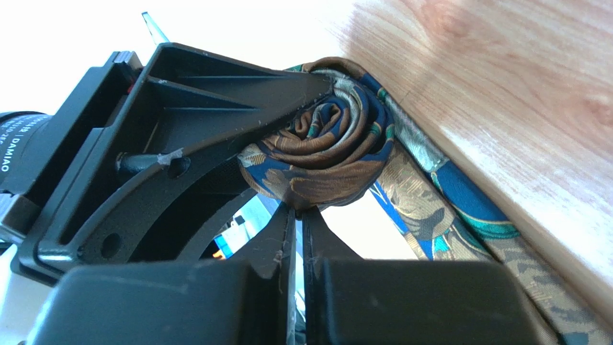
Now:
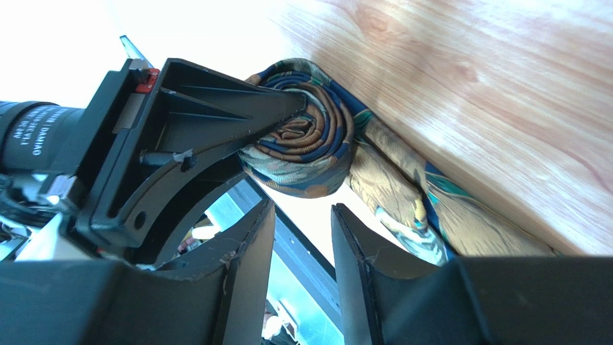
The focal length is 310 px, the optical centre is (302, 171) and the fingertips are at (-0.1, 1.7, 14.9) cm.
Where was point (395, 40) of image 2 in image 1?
[480, 52]
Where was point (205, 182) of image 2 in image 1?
[214, 195]
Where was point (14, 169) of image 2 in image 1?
out of view
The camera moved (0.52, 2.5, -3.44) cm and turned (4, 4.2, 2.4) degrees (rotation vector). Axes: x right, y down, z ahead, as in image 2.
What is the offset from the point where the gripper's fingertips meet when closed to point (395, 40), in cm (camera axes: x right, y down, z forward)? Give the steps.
Same point in image 1: (480, 52)
Lens distortion: small
With the camera's turn undone = (480, 52) rotated by (-4, -4.2, -2.4) degrees = (443, 74)
Shift in x = 443 - 395 = 48 px
Pixels from centre = 443 - 302 = 141 px
Depth = (focal length * move right - pixels from centre * move ahead) / shift = (310 * 0.52 - 141 * (-3.44)) / 48 = (161.2 - (-485.04)) / 48 = 646.24 / 48 = 13.5 cm
Right of the camera = (x - centre x) * depth / focal length = (395 - 302) * 13.5 / 310 = 4.0 cm
Down from the camera = (y - centre y) * depth / focal length = (40 - 171) * 13.5 / 310 = -5.7 cm
From the fingertips = (right, down, depth) - fingertips = (4.0, -5.7, 13.5) - (-0.1, 1.7, 14.9) = (4.1, -7.4, -1.4) cm
If I closed now, would that point be between the fingertips? no
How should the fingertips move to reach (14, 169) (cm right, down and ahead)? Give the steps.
Same point in image 1: out of view, so can't triangulate
Depth: about 14.0 cm
Right of the camera: about -13.2 cm
Down from the camera: about -0.1 cm
From the fingertips = (right, down, depth) - fingertips = (-13.2, -0.1, 14.0) - (-0.1, 1.7, 14.9) = (-13.1, -1.8, -0.9) cm
If I closed now, would that point be between the fingertips? no
